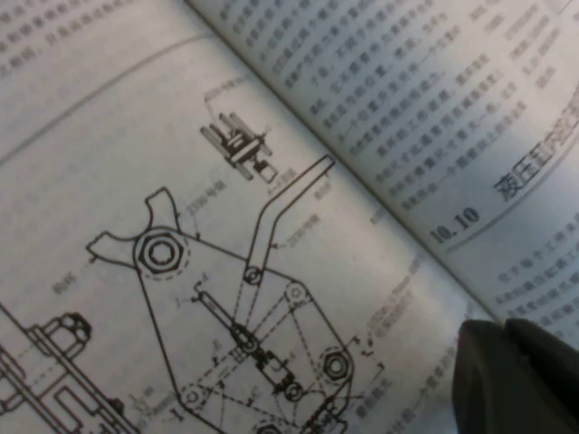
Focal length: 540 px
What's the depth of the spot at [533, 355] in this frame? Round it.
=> 10 cm or so.
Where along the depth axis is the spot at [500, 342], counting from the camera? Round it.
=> Roughly 10 cm.
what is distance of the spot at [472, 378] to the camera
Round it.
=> I'd say 10 cm.
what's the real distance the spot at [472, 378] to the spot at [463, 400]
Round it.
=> Looks like 1 cm.
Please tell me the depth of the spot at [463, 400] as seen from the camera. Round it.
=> That's 11 cm.
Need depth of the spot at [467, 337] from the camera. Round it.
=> Roughly 11 cm.
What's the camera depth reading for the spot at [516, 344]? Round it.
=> That's 10 cm.
